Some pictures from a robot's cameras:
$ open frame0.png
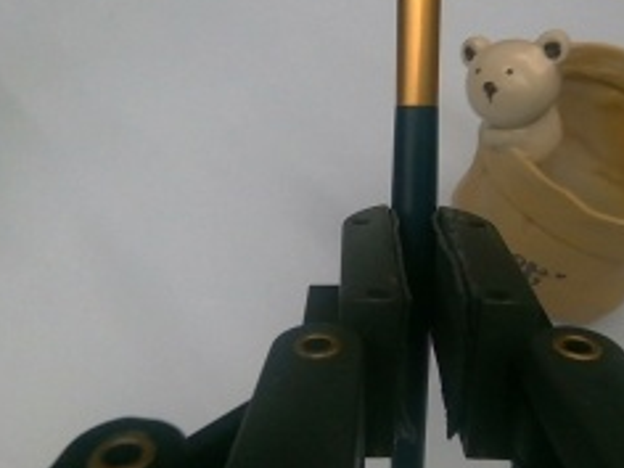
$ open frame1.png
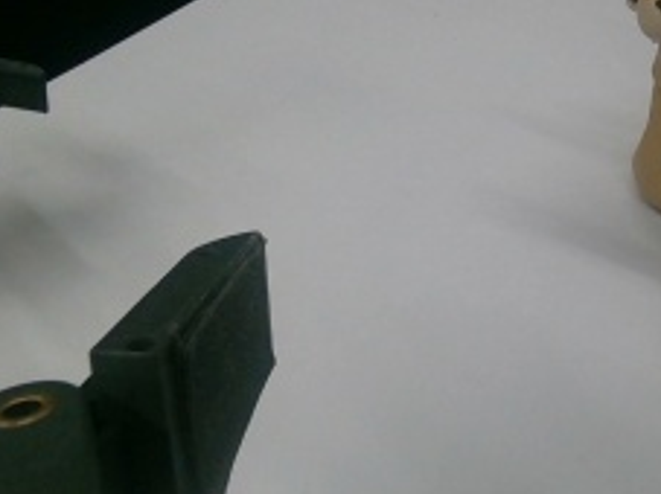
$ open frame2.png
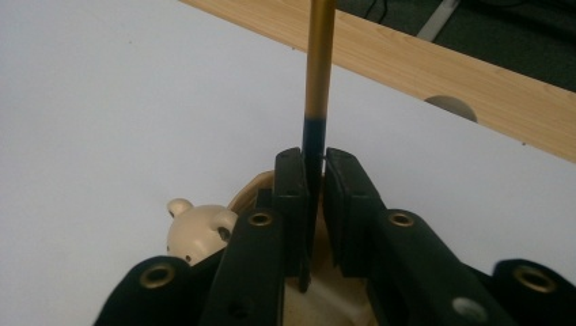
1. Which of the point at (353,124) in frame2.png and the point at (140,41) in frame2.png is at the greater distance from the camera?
The point at (140,41) in frame2.png
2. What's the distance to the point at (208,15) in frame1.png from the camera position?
578 mm
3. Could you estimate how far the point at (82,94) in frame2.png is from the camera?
259 mm
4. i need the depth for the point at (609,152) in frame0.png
220 mm
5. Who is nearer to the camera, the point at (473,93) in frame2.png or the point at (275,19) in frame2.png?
The point at (473,93) in frame2.png
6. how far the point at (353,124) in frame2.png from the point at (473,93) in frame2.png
131 mm
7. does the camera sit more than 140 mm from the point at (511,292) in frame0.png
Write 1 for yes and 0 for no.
0
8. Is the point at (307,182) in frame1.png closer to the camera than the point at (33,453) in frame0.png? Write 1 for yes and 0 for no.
0
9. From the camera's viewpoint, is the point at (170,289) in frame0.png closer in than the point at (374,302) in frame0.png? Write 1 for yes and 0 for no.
0
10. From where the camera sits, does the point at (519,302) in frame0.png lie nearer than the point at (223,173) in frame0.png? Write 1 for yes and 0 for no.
1
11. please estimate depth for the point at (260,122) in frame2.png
237 mm
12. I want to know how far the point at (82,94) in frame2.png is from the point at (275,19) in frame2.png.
207 mm
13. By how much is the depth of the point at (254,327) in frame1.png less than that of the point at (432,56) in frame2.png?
201 mm
